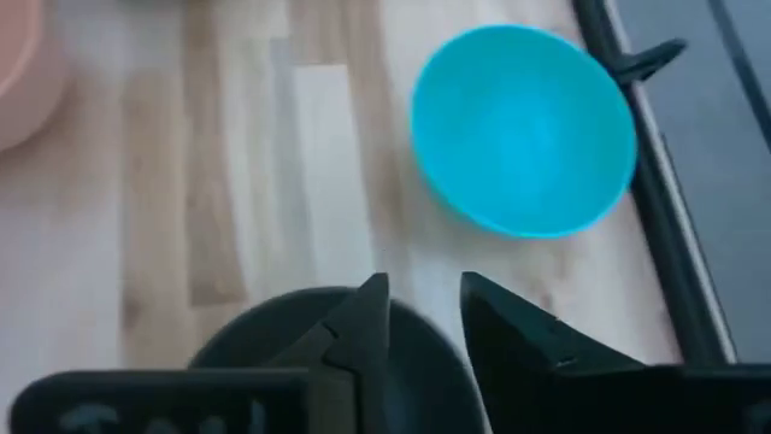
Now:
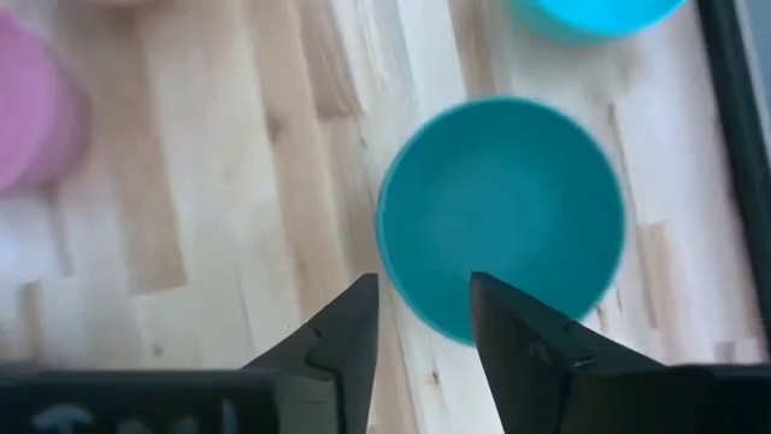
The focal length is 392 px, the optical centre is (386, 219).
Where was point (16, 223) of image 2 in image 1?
out of view
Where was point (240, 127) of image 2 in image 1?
[83, 314]
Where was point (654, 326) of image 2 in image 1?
out of view
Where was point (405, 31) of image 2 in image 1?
[308, 204]
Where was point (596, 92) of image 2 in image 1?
[530, 281]
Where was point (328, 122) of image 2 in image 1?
[200, 311]
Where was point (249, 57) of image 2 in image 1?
[114, 226]
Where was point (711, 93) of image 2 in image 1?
[658, 285]
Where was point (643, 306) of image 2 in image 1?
out of view
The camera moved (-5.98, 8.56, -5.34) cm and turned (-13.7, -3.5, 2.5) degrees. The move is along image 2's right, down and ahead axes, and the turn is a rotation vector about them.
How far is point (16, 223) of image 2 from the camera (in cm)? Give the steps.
Match in image 1: out of view, so can't triangulate
Depth ≈ 31.8 cm
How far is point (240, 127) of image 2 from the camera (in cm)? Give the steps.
Match in image 1: (83, 314)
Lens distortion: small
Without the rotation = (83, 314) rotated by (13.7, 3.5, -2.5) degrees = (130, 228)
Parallax in x = 130 − 240 = -110 px
Pixels from centre = 130 − 386 = -256 px
Depth = (focal length × move right − pixels from centre × move ahead) / parallax = (392 × (-5.98) − (-256) × (-5.34)) / (-110) = (-2344.16 − 1367.04) / (-110) = -3711.2 / (-110) = 33.7 cm
